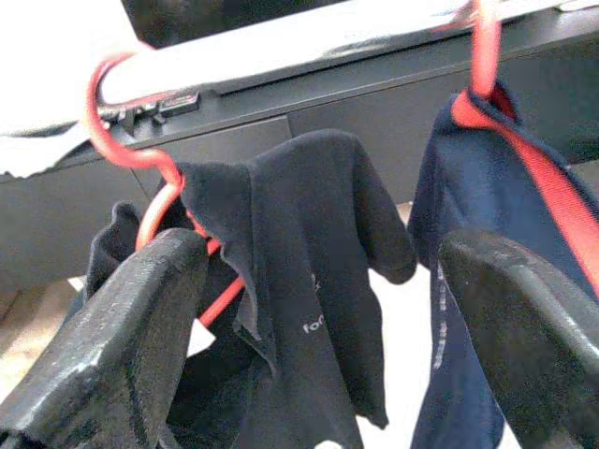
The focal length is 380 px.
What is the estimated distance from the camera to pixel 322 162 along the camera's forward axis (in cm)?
32.2

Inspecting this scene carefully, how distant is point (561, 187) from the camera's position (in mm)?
160

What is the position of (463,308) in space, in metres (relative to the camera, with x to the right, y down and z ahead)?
(0.039, 0.021, 0.092)

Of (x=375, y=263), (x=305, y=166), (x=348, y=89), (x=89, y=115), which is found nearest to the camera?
(x=89, y=115)

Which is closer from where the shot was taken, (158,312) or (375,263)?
(158,312)

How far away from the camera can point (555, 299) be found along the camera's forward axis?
6.4 cm

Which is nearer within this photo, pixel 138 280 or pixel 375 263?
pixel 138 280

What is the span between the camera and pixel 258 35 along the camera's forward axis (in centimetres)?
15.0

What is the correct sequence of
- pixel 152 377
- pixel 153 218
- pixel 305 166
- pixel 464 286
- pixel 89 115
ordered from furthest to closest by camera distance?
pixel 305 166 > pixel 153 218 > pixel 89 115 > pixel 464 286 > pixel 152 377

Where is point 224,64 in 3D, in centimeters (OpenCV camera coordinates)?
(-3.2, -6.4, 15.3)

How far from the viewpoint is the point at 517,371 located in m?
0.07

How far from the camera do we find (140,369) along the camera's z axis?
0.06 metres

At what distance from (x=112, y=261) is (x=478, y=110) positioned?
198 millimetres

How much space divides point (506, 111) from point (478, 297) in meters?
0.12

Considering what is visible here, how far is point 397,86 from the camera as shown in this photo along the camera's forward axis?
0.75 metres

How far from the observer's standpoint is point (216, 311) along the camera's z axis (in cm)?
26.0

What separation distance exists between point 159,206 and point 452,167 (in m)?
0.16

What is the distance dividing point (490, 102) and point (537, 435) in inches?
5.61

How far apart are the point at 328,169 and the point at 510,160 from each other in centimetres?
16.8

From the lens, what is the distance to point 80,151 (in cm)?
80.6

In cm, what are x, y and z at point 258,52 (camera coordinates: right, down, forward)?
(-1.8, -6.8, 15.1)

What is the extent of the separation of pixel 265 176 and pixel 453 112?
13.4 cm

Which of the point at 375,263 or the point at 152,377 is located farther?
the point at 375,263
